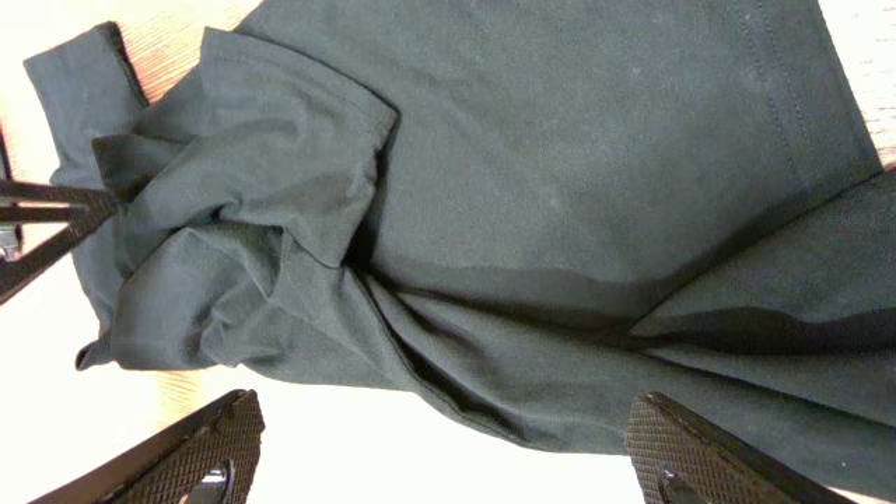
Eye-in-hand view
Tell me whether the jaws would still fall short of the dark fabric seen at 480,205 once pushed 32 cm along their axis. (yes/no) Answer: No
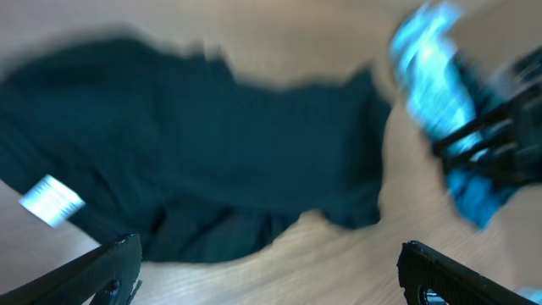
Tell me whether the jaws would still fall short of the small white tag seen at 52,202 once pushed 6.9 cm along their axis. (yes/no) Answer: Yes
